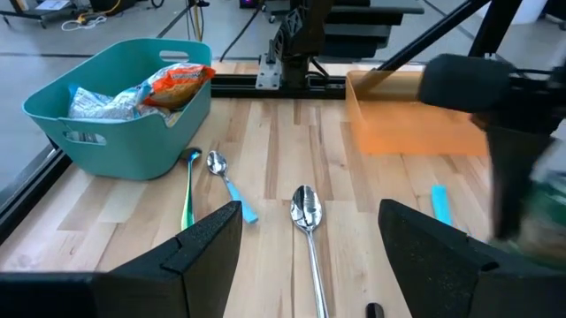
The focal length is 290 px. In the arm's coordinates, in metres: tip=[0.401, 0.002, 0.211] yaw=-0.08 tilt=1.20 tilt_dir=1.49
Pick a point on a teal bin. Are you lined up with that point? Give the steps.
Teal bin: pixel (138, 154)
Going straight down, the gripper lands: below the image
Offset right in the image ~ -0.209 m
Offset up in the image ~ 0.224 m
Image right, in the arm's axes = (cos(yaw), sin(yaw)) = (cos(-0.08), sin(-0.08)) = (0.997, -0.080)
Image up, in the arm's axes = (-sin(yaw), cos(yaw)) = (0.080, 0.997)
Move = offset right * image right + offset up * image up = -0.209 * (0.997, -0.080) + 0.224 * (0.080, 0.997) = (-0.190, 0.240) m
Goal = tip + move = (0.401, 0.002) + (-0.190, 0.240) = (0.211, 0.242) m
Length of the move = sqrt((-0.190)**2 + 0.240**2) = 0.306 m
Lined up (within 0.02 m)? 0.306 >= 0.02, so no
